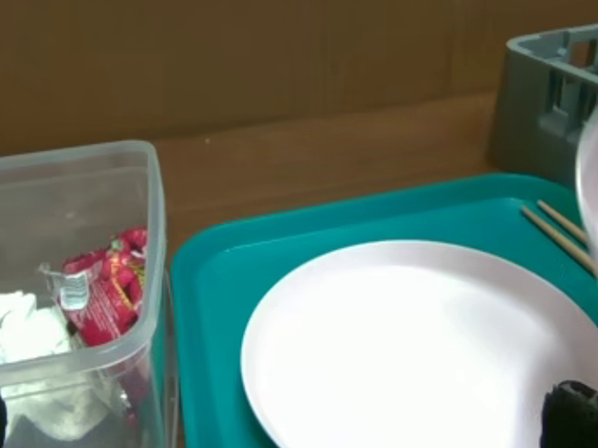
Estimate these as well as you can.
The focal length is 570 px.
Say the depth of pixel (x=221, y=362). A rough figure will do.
Maybe 32 centimeters.

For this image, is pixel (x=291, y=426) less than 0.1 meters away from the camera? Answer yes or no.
no

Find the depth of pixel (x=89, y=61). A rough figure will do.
55 centimeters, roughly.

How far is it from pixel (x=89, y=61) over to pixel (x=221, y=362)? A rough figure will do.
Just about 37 centimeters.

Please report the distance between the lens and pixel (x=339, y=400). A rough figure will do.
Around 29 centimeters.

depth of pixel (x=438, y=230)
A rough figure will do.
42 centimeters.

